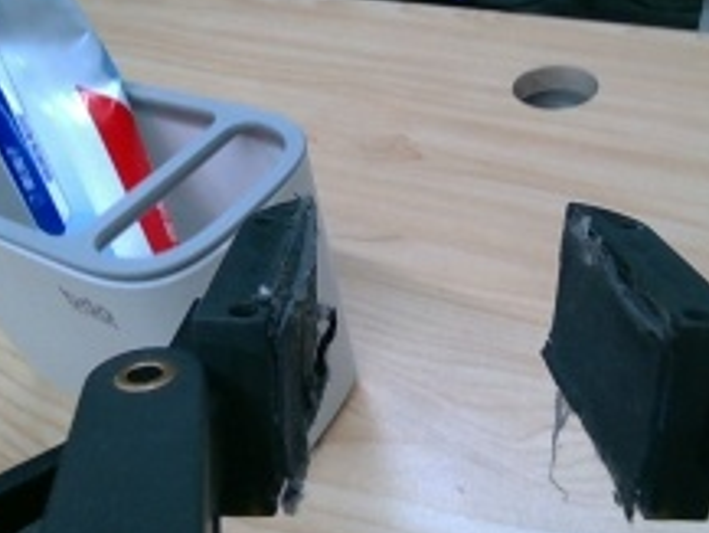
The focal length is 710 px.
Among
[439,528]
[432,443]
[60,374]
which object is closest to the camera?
[439,528]

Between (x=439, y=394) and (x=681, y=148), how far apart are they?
0.188 m

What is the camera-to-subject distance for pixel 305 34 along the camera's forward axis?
51.4 centimetres

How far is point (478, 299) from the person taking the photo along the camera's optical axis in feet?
1.000

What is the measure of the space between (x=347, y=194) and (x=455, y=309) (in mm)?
100

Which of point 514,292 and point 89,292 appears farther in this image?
point 514,292

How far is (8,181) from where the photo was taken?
25.0 cm

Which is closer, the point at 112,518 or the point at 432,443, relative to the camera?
the point at 112,518

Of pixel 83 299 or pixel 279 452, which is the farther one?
pixel 83 299

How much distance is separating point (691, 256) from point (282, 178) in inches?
7.69

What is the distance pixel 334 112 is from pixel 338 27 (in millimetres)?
118

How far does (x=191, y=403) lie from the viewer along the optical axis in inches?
2.61

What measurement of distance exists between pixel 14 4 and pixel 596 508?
0.806ft

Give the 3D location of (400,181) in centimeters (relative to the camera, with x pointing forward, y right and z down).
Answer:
(37.2, 2.4, -4.5)

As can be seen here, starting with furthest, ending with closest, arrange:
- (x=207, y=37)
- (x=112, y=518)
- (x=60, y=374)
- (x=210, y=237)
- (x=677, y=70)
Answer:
(x=207, y=37) > (x=677, y=70) > (x=60, y=374) > (x=210, y=237) > (x=112, y=518)

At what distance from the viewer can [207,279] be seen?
7.29 inches

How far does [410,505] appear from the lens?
0.245 meters

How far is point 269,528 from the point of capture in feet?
0.815

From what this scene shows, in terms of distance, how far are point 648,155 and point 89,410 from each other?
343mm

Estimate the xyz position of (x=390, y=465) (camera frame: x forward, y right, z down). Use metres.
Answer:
(0.257, 0.013, 0.071)

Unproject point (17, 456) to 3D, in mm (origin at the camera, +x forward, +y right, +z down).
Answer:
(291, -134, 75)

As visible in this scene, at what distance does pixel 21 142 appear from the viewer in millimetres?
231

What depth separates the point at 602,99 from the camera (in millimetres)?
394
